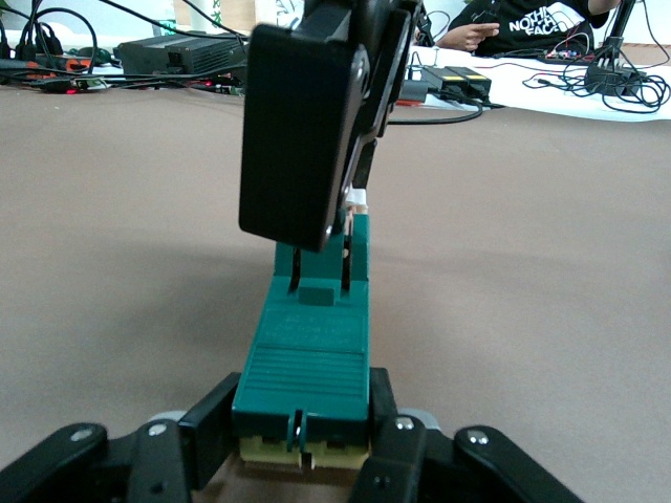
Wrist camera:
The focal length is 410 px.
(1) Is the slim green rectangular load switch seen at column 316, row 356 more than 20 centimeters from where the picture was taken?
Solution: nope
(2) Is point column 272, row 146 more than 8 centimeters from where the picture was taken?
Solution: yep
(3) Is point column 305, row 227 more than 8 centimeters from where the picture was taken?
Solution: yep
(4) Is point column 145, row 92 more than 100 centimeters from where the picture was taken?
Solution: nope
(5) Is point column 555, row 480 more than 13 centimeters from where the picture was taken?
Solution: nope
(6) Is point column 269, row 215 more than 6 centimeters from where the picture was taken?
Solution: yep
